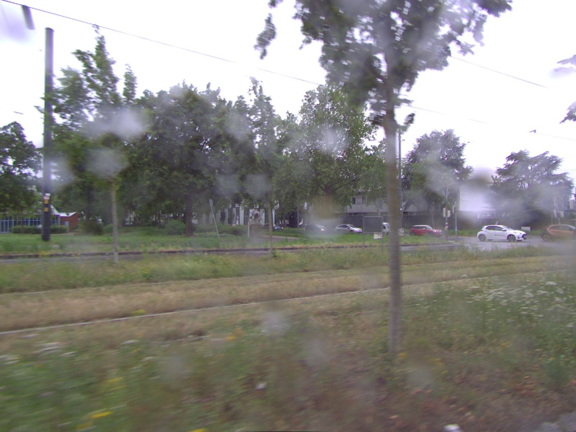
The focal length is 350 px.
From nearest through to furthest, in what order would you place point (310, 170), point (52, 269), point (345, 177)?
point (52, 269)
point (345, 177)
point (310, 170)

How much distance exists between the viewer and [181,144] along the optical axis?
1021 inches

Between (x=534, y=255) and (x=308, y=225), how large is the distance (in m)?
37.2

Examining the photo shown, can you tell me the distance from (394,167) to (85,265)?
203 ft

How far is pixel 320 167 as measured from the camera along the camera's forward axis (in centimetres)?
4080

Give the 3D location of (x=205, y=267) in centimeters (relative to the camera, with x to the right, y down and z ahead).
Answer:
(-238, 142, 1015)

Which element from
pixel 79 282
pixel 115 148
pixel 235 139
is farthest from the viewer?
pixel 235 139

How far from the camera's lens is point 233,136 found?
12565 millimetres

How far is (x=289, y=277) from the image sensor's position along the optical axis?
846cm

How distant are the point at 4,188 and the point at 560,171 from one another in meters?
96.4

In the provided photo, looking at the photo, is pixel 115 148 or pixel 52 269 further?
pixel 115 148

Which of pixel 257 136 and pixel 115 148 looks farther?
pixel 257 136

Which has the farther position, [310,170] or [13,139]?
[310,170]

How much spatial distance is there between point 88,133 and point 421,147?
63.2 meters

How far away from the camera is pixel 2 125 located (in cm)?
3060

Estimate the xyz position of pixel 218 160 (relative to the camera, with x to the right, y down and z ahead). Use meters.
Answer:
(-5.48, -4.27, 28.09)

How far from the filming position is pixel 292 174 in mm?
41658

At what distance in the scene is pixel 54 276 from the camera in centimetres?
821

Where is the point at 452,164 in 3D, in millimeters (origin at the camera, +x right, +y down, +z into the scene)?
(28995, -8705, 62872)

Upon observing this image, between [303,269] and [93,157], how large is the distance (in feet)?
23.3

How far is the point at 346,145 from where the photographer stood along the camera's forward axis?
4138 centimetres

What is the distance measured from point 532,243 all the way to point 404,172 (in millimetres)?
51911

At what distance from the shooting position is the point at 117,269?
9.51 m
